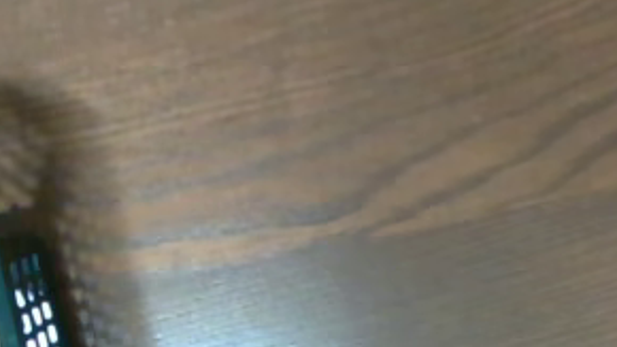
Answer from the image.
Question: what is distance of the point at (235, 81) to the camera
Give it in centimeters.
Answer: Around 37.0 cm

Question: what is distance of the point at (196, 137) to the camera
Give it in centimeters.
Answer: Around 37.1 cm

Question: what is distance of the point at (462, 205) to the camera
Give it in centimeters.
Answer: Around 36.7 cm

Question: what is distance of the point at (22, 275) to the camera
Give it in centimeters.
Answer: Around 32.7 cm

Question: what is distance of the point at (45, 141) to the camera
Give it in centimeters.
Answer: Around 37.4 cm

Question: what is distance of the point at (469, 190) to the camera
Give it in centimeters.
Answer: Around 36.7 cm

